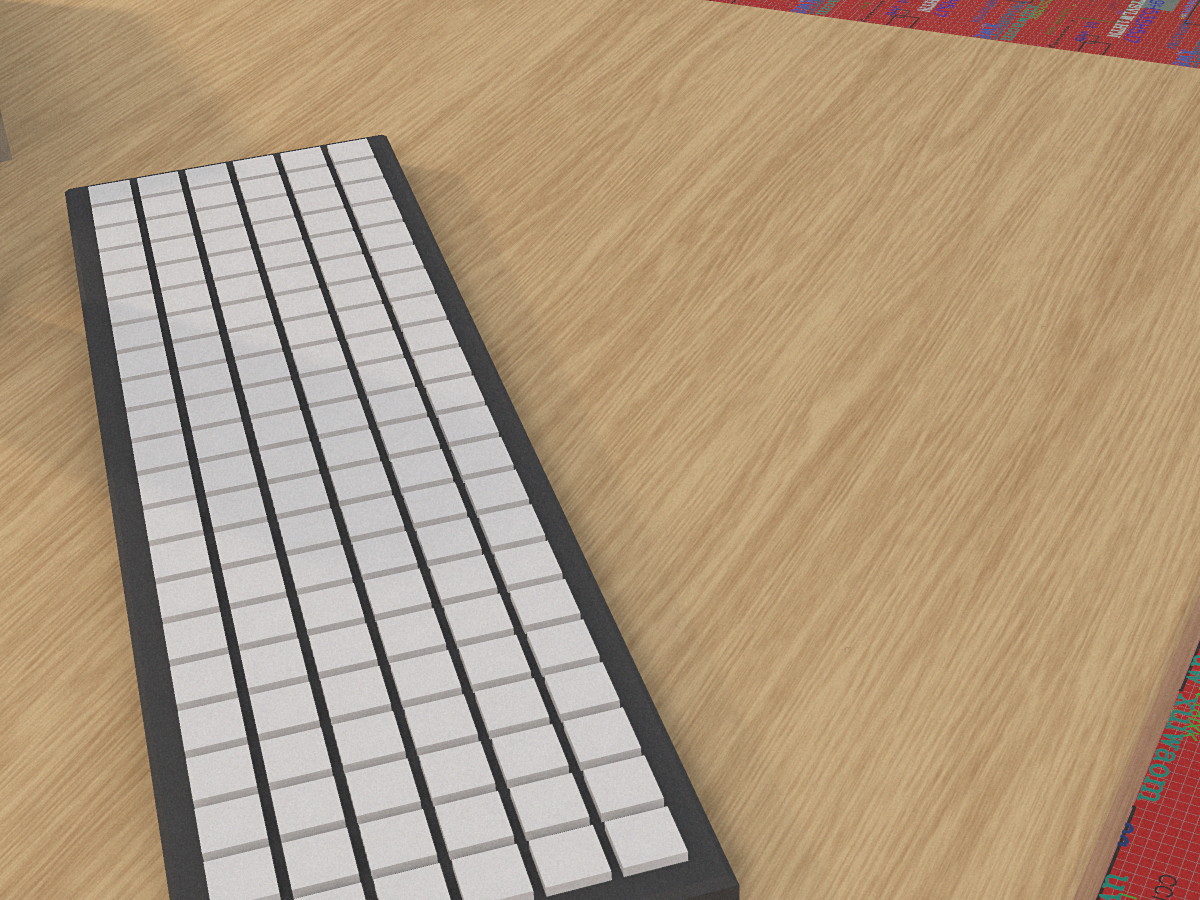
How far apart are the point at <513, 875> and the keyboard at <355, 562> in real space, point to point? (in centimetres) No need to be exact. 14 cm
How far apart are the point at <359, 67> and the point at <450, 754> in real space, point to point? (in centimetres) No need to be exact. 48 cm
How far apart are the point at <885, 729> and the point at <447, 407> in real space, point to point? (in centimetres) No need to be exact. 19 cm
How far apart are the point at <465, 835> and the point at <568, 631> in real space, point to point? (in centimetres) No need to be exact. 8 cm
